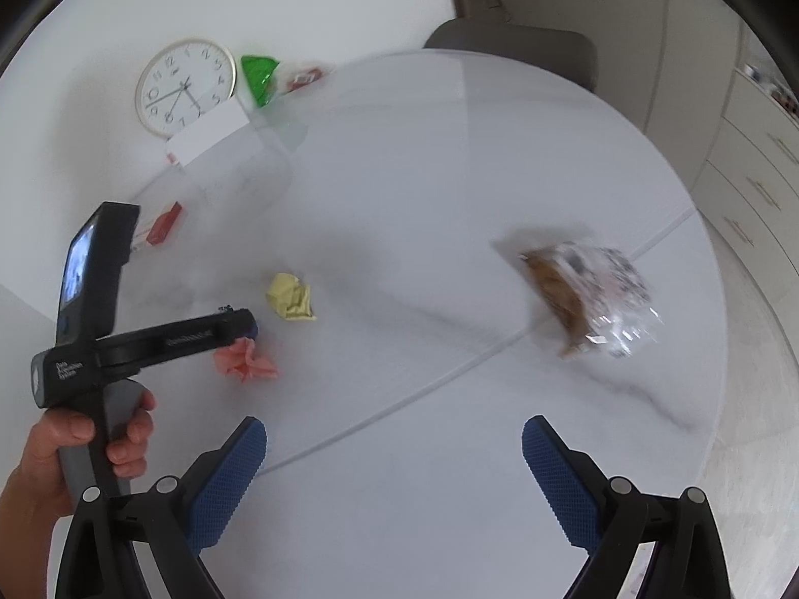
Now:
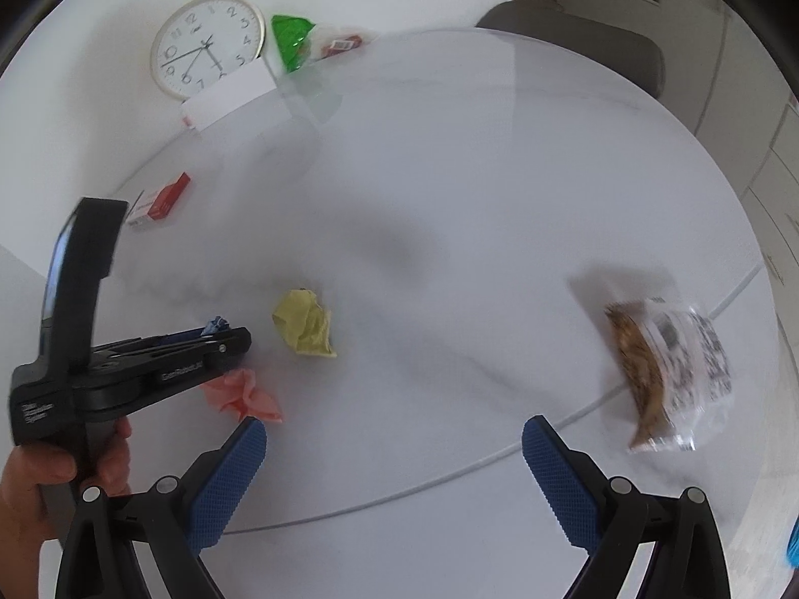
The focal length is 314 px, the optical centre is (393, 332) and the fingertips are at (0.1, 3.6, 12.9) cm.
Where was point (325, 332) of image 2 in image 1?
[306, 302]
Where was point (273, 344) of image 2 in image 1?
[267, 316]
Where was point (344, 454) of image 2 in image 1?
[328, 391]
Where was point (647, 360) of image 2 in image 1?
[563, 289]
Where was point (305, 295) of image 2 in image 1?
[289, 277]
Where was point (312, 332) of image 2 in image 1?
[297, 304]
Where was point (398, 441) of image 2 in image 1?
[368, 376]
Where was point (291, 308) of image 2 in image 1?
[279, 288]
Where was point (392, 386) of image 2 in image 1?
[361, 335]
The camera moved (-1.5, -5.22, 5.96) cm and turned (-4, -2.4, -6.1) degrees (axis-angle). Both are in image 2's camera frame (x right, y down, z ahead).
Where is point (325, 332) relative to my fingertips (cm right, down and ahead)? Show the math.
Same point in image 1: (306, 302)
Lens distortion: small
With the camera's turn undone = (306, 302) rotated by (4, 2.4, 6.1) degrees = (324, 272)
Disparity in y = 272 − 332 = -60 px
Pixels from centre = 272 − 332 = -60 px
Depth = (focal length × move down − pixels from centre × move ahead) ÷ disparity = (314 × (-5.22) − (-60) × 5.96) ÷ (-60) = (-1639.08 − (-357.6)) ÷ (-60) = -1281.48 ÷ (-60) = 21.4 cm
Right of the camera = (x − centre x) × depth ÷ focal length = (325 − 393) × 21.4 ÷ 314 = -4.6 cm
Down from the camera = (y − centre y) × depth ÷ focal length = (332 − 332) × 21.4 ÷ 314 = 0.0 cm
From the fingertips = (right, down, depth) − fingertips = (-4.6, 0.0, 21.4) − (0.1, 3.6, 12.9) = (-4.7, -3.6, 8.5) cm
Between the fingers? no
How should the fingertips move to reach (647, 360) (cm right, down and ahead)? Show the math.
Same point in image 1: (563, 289)
Lens distortion: too large to triangulate
Estimated depth ≈ 14.7 cm
Right of the camera ≈ 15.9 cm
Down from the camera ≈ 1.8 cm
From the fingertips = (right, down, depth) − fingertips = (15.9, 1.8, 14.7) − (0.1, 3.6, 12.9) = (15.8, -1.8, 1.8) cm
Between the fingers? no
